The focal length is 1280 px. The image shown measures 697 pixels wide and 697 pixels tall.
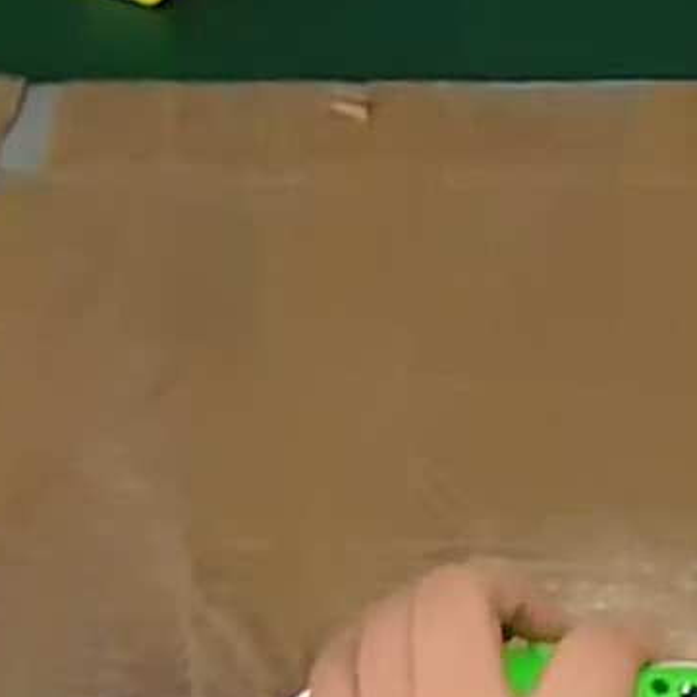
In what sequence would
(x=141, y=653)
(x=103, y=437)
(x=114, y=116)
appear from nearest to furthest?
(x=141, y=653)
(x=103, y=437)
(x=114, y=116)

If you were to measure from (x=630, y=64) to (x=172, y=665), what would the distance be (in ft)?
2.842

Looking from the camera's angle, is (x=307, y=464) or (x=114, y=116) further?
(x=114, y=116)

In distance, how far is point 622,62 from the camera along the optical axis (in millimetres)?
1103

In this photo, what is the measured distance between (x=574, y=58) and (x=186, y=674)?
84.8 cm

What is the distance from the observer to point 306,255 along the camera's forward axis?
1.419 feet

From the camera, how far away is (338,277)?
42.8cm

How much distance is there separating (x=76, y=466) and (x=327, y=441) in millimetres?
77

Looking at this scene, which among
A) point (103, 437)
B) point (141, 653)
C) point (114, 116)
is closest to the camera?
point (141, 653)

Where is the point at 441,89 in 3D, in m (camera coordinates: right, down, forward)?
(0.034, -0.093, 0.459)

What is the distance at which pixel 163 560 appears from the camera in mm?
378

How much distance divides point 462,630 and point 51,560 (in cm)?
13.8

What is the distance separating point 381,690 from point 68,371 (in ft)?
0.549

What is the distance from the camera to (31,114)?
18.30 inches

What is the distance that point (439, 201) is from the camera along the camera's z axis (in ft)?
1.440

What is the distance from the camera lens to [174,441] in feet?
1.322

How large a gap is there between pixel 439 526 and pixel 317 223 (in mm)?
117

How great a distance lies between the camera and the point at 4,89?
0.472m

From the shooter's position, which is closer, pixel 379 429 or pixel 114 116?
pixel 379 429

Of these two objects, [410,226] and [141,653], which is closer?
[141,653]

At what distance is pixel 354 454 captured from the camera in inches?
15.55

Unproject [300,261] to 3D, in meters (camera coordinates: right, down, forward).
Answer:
(-0.016, -0.029, 0.432)

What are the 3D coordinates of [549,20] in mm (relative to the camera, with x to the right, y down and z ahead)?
(172, -280, 1078)
